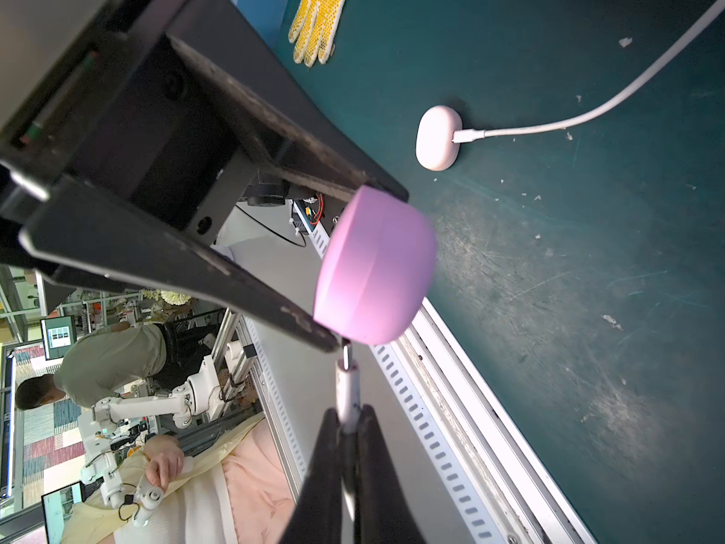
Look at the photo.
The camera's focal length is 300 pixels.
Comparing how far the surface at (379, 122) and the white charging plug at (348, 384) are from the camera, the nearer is the white charging plug at (348, 384).
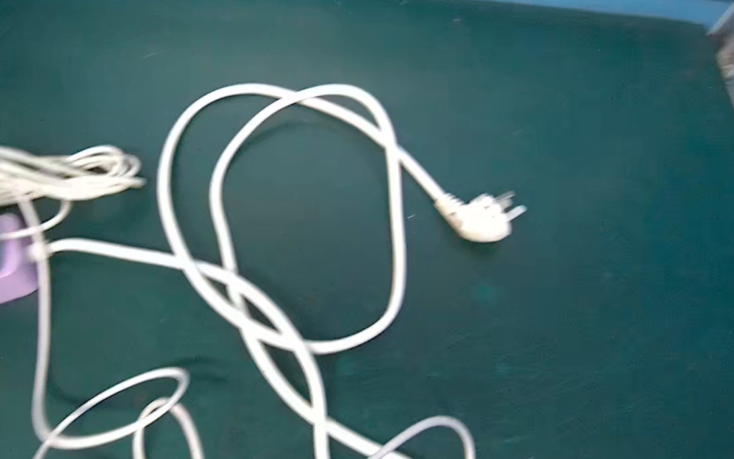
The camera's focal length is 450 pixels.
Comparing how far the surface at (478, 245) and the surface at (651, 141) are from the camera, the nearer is the surface at (478, 245).
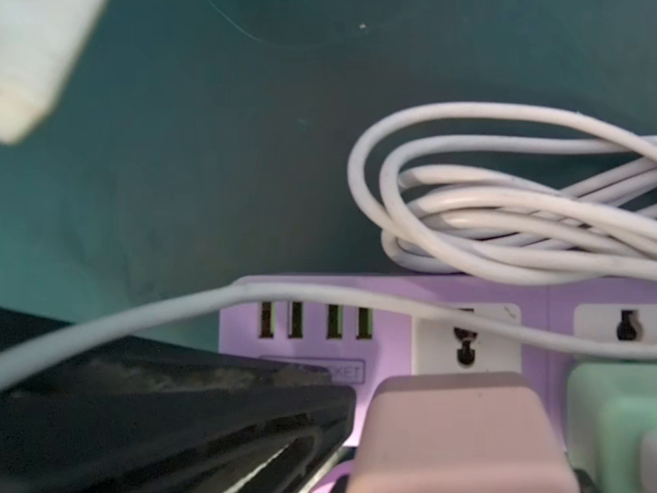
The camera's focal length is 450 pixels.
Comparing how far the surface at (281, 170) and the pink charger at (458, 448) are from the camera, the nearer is the pink charger at (458, 448).
